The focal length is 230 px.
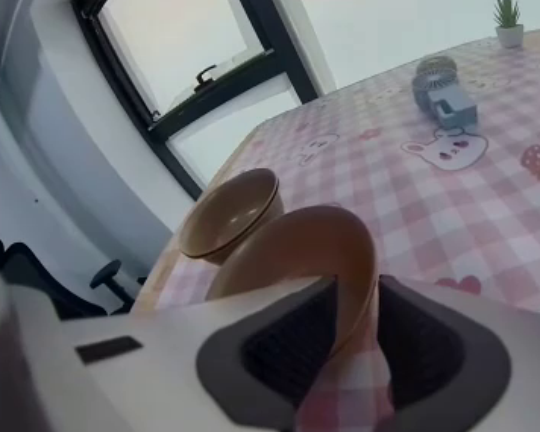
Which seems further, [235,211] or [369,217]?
[235,211]

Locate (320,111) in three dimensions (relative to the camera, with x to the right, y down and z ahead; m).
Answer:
(0.106, -0.238, 0.478)

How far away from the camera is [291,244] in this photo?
0.544ft

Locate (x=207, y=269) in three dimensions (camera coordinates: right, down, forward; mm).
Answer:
(-74, 62, 284)

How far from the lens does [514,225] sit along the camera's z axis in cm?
9.1

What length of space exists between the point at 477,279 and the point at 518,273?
2.4 centimetres

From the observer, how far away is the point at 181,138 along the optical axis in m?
1.244

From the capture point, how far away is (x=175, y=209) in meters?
1.323

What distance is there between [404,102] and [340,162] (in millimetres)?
170

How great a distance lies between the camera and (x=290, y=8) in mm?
650

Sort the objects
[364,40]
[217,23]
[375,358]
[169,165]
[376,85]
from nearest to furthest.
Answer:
[375,358] → [376,85] → [364,40] → [217,23] → [169,165]

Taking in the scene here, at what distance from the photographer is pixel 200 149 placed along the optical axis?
1259mm

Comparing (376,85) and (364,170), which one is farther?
(376,85)

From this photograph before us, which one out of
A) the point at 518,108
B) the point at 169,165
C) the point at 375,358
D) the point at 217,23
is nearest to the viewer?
the point at 375,358

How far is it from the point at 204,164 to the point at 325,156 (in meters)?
1.147

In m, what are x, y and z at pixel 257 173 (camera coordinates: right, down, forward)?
(-0.015, -0.047, 0.261)

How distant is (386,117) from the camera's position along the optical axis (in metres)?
0.286

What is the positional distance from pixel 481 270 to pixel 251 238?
152mm

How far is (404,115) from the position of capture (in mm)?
258

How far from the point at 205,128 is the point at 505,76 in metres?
1.216

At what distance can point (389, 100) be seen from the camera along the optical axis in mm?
323

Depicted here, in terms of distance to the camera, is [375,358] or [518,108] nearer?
[375,358]

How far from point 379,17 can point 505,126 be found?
0.784 meters
